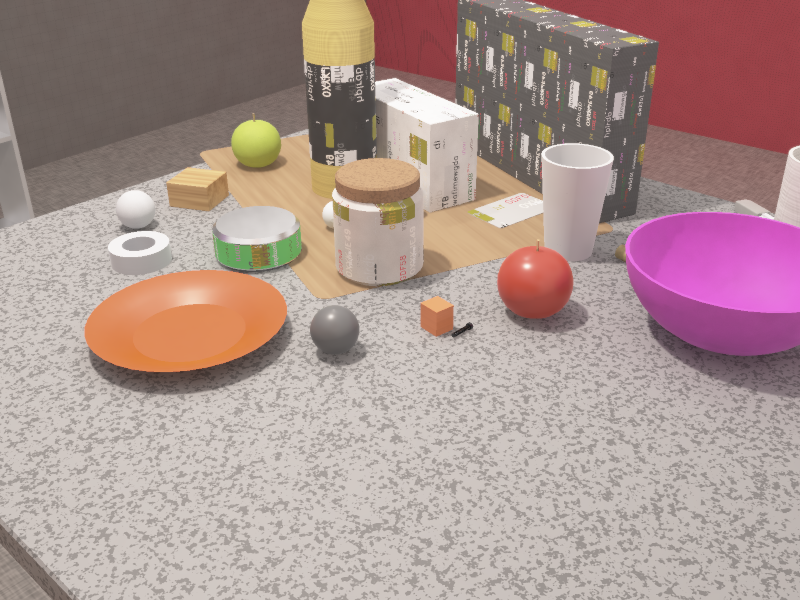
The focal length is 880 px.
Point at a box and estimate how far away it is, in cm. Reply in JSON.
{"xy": [555, 90], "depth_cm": 92.8}
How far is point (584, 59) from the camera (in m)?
0.873
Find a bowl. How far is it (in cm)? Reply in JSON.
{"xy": [721, 276], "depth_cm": 78.6}
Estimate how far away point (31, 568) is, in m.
0.538
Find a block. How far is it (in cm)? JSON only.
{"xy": [197, 189], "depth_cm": 95.2}
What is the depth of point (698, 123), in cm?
391.1
